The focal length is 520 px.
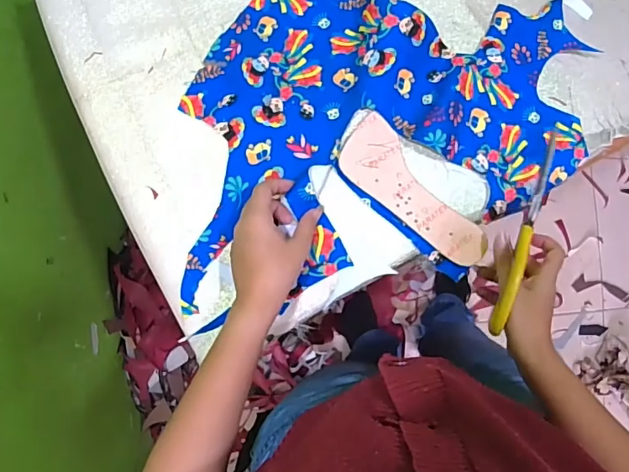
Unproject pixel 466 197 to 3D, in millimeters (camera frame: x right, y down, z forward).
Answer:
(148, -40, 493)

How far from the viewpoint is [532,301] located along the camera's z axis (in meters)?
0.424

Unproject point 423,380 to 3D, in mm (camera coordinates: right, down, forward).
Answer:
(76, 101, 347)

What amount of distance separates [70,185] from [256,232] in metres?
0.700

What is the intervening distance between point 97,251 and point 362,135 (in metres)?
0.781

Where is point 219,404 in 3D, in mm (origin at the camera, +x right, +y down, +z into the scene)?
(-74, 127, 375)

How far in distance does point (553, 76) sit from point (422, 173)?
0.627ft

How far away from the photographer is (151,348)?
1125mm

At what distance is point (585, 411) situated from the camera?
0.362 metres

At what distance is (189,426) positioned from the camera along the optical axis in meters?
0.364

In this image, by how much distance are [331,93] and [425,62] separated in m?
0.102

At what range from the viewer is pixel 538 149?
487 mm

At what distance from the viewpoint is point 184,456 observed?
34.8 cm

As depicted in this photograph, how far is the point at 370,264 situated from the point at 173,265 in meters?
0.192

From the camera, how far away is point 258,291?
420mm

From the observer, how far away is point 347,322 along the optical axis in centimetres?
119.9

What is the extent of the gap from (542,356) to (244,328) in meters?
0.252

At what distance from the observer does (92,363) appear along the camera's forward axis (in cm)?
97.1
